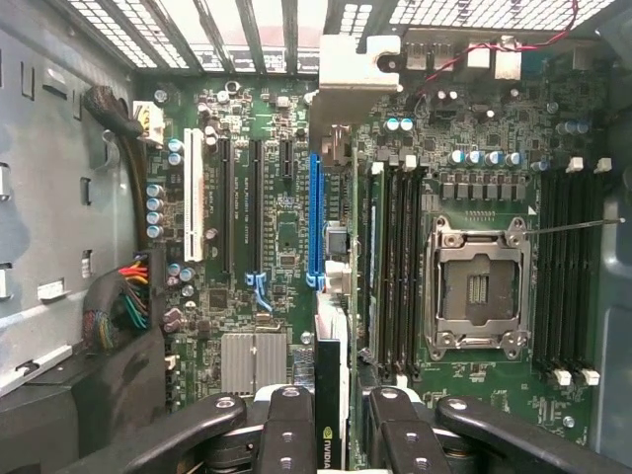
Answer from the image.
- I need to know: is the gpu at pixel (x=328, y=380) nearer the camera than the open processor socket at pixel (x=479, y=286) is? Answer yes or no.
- Yes
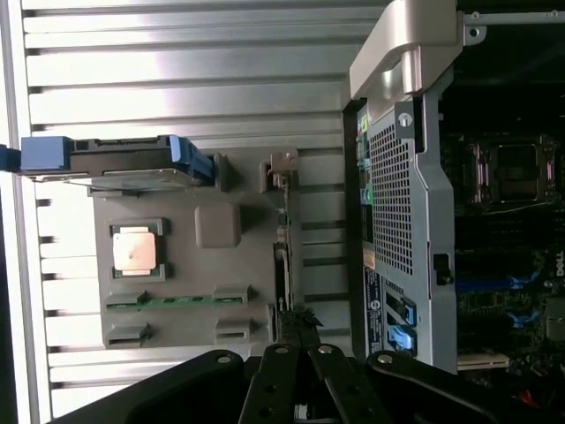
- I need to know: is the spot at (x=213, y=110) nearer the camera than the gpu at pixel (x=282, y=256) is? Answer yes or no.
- No
